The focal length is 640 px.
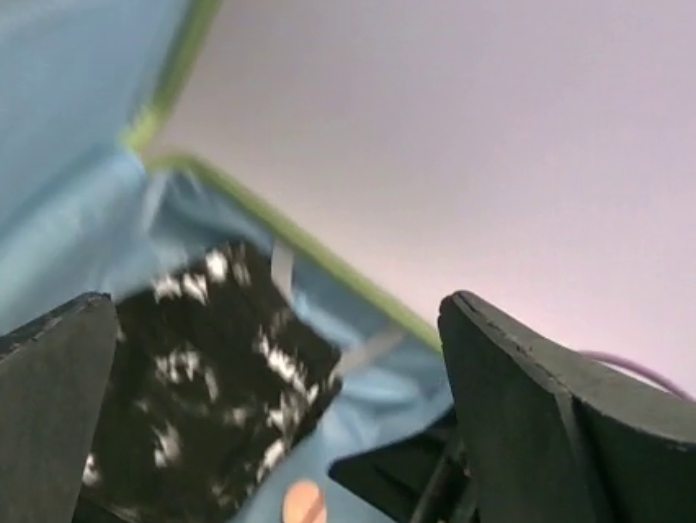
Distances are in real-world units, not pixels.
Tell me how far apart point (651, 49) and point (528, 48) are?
0.350 ft

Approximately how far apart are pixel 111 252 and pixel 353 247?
12.36 inches

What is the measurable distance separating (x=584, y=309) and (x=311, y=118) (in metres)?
0.408

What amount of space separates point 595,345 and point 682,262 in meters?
0.160

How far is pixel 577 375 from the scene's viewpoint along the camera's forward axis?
96 mm

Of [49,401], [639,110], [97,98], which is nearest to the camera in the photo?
[49,401]

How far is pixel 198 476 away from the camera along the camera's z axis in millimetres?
500

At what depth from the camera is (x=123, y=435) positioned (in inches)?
19.24

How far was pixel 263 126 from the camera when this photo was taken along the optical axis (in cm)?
72.2

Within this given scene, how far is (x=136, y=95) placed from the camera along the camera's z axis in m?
0.519

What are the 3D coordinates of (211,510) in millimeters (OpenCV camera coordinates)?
(-105, 190, 491)

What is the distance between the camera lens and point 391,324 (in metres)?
0.701

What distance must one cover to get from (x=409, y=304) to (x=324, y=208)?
0.182 meters

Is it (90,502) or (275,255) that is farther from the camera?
(275,255)

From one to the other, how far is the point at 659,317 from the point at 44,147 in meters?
0.702

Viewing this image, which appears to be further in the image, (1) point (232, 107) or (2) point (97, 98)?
(1) point (232, 107)

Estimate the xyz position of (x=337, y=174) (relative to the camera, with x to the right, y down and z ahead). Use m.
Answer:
(-0.013, -0.103, 0.746)

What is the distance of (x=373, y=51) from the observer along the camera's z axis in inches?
25.22

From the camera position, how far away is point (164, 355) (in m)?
0.544

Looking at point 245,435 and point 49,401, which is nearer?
point 49,401

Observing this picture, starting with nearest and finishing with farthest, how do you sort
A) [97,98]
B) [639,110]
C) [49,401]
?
[49,401], [97,98], [639,110]

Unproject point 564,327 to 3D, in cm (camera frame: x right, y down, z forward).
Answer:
(27.2, 8.3, 83.1)

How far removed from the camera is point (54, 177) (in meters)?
0.466
